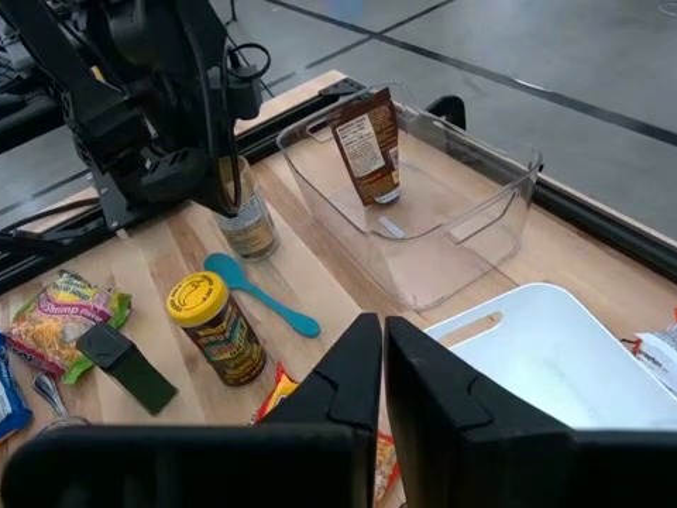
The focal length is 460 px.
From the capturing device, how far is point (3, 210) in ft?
8.735

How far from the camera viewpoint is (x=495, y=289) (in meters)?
0.437

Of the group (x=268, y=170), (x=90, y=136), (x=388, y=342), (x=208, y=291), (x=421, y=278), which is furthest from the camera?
(x=268, y=170)

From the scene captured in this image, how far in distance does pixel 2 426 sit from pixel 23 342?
9.4 centimetres

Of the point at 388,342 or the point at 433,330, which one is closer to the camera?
the point at 388,342

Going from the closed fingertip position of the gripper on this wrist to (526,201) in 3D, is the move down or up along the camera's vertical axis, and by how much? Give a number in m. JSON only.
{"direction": "up", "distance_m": 0.067}

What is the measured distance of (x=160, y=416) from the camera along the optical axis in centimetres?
42.2

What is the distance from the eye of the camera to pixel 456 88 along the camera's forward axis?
2683 mm

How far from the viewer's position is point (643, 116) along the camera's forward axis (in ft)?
6.887

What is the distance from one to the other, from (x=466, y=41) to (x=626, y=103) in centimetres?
126.4

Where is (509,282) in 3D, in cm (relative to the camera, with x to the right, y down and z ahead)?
(16.5, 2.8, 43.9)

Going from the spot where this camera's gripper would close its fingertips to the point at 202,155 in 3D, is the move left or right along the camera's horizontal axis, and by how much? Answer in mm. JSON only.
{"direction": "left", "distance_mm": 130}

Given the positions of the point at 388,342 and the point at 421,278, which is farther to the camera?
the point at 421,278

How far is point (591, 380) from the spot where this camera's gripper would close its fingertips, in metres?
0.285

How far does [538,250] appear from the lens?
459mm

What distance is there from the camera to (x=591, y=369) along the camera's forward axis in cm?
32.0

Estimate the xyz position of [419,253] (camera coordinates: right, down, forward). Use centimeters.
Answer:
(6.7, -0.1, 38.1)

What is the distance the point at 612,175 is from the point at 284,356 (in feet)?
6.246

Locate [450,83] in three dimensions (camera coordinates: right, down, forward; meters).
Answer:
(0.669, -1.013, 2.728)

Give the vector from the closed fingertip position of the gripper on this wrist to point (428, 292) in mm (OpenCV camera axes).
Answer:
(73, 17, 321)

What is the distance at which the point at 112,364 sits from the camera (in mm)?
370

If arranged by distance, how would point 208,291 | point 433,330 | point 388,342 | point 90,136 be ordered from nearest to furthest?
1. point 388,342
2. point 433,330
3. point 208,291
4. point 90,136

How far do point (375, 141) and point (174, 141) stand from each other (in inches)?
8.81

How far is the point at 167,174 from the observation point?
0.388 meters

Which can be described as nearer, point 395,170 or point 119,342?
point 119,342

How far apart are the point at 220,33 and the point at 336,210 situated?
19.3cm

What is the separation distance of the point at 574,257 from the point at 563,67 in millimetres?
2602
